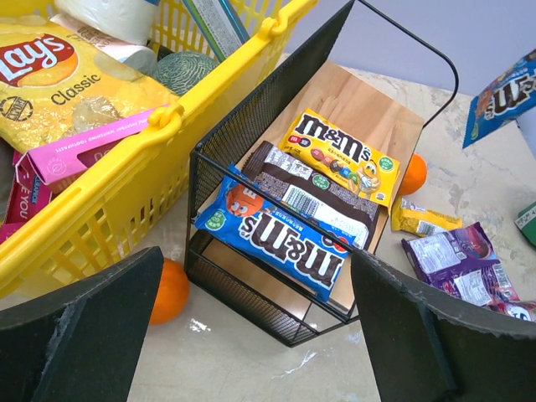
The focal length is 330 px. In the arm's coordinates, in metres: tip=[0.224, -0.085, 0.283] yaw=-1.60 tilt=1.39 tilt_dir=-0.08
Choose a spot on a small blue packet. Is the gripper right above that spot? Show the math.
Small blue packet: pixel (246, 222)
Going straight down, the gripper lands at: (202, 343)
Error right in the picture ~ 0.011 m
Error up in the picture ~ 0.063 m
Picture right, in the arm's axes = (cos(yaw), sin(yaw)) = (cos(-1.60), sin(-1.60)) = (-0.029, -1.000)
Picture up, in the arm's axes = (-sin(yaw), cos(yaw)) = (1.000, -0.029)
Move = error right * picture right + error up * picture up = 0.011 * (-0.029, -1.000) + 0.063 * (1.000, -0.029) = (0.063, -0.013) m
Target = tip + move = (0.224, -0.085) + (0.063, -0.013) = (0.287, -0.098) m
Length of the move = sqrt(0.063**2 + (-0.013)**2) = 0.064 m
Lined up (within 0.02 m)? 0.064 >= 0.02, so no
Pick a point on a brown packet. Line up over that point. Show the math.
Brown packet: pixel (289, 180)
Going straight down, the gripper lands at: (202, 343)
Error right in the picture ~ 0.050 m
Error up in the picture ~ 0.113 m
Picture right, in the arm's axes = (cos(yaw), sin(yaw)) = (cos(-1.60), sin(-1.60)) = (-0.029, -1.000)
Picture up, in the arm's axes = (-sin(yaw), cos(yaw)) = (1.000, -0.029)
Move = error right * picture right + error up * picture up = 0.050 * (-0.029, -1.000) + 0.113 * (1.000, -0.029) = (0.112, -0.053) m
Target = tip + move = (0.224, -0.085) + (0.112, -0.053) = (0.336, -0.138) m
Length of the move = sqrt(0.112**2 + (-0.053)**2) = 0.124 m
Lined up before moving (within 0.02 m)? 0.124 >= 0.02, so no
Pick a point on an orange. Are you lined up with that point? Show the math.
Orange: pixel (173, 289)
Going straight down, the gripper lands at: (202, 343)
Error right in the picture ~ -0.039 m
Error up in the picture ~ 0.044 m
Picture right, in the arm's axes = (cos(yaw), sin(yaw)) = (cos(-1.60), sin(-1.60)) = (-0.029, -1.000)
Picture up, in the arm's axes = (-sin(yaw), cos(yaw)) = (1.000, -0.029)
Move = error right * picture right + error up * picture up = -0.039 * (-0.029, -1.000) + 0.044 * (1.000, -0.029) = (0.045, 0.038) m
Target = tip + move = (0.224, -0.085) + (0.045, 0.038) = (0.269, -0.047) m
Length of the move = sqrt(0.045**2 + 0.038**2) = 0.059 m
Lined up (within 0.02 m)? 0.059 >= 0.02, so no
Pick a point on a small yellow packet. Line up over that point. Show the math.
Small yellow packet: pixel (410, 218)
Going straight down, the gripper lands at: (202, 343)
Error right in the picture ~ 0.311 m
Error up in the picture ~ 0.195 m
Picture right, in the arm's axes = (cos(yaw), sin(yaw)) = (cos(-1.60), sin(-1.60)) = (-0.029, -1.000)
Picture up, in the arm's axes = (-sin(yaw), cos(yaw)) = (1.000, -0.029)
Move = error right * picture right + error up * picture up = 0.311 * (-0.029, -1.000) + 0.195 * (1.000, -0.029) = (0.186, -0.317) m
Target = tip + move = (0.224, -0.085) + (0.186, -0.317) = (0.410, -0.402) m
Length of the move = sqrt(0.186**2 + (-0.317)**2) = 0.368 m
Lined up before moving (within 0.02 m)? 0.368 >= 0.02, so no
